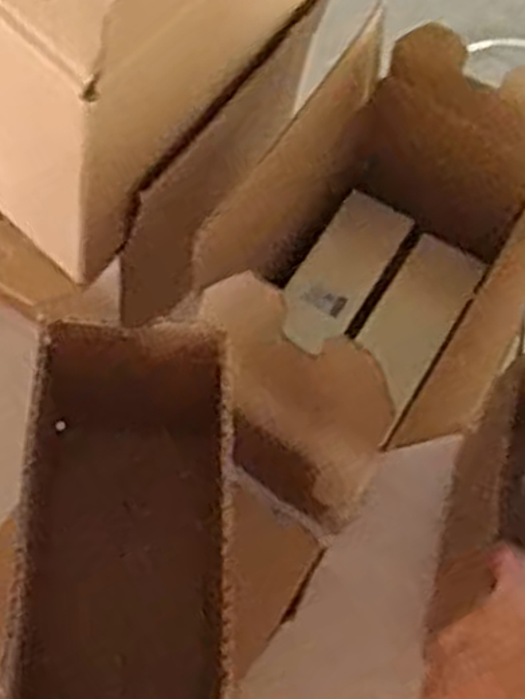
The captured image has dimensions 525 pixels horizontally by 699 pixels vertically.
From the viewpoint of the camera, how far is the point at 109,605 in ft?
1.743

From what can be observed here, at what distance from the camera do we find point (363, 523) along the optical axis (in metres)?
0.705

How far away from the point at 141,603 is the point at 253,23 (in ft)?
1.095

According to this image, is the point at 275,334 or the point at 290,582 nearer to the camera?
the point at 275,334

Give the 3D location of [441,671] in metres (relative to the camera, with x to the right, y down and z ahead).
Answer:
(0.073, 0.133, 0.413)

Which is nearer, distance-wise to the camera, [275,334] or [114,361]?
[275,334]

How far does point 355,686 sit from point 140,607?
21.5cm

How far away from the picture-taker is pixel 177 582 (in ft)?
1.728

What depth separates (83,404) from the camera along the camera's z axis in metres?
0.573

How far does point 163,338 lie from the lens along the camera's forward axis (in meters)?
0.447

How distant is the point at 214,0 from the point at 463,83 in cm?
20.4

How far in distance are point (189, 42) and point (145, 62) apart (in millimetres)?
47

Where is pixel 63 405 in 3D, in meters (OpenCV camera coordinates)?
(-0.120, 0.034, 0.573)

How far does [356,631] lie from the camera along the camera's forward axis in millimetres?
684

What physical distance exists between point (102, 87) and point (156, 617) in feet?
0.922

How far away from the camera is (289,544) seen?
0.562m

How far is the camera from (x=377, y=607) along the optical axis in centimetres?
68.9

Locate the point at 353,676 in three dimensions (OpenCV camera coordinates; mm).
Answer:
(61, 223, 675)

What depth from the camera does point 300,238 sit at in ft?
2.262

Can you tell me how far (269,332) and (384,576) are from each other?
26.9cm
